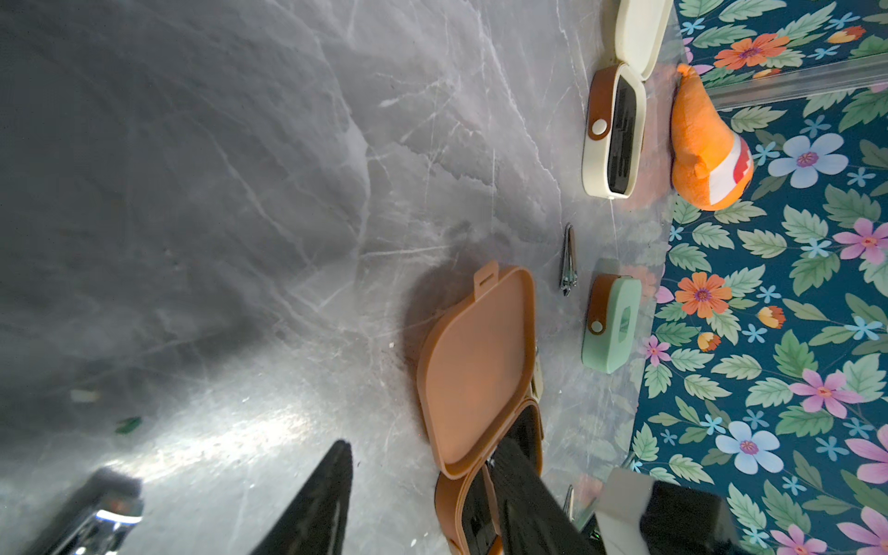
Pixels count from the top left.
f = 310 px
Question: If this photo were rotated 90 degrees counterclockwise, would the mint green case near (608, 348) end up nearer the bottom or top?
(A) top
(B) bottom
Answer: (A)

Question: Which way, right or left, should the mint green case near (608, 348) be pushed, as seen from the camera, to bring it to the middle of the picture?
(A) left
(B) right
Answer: (A)

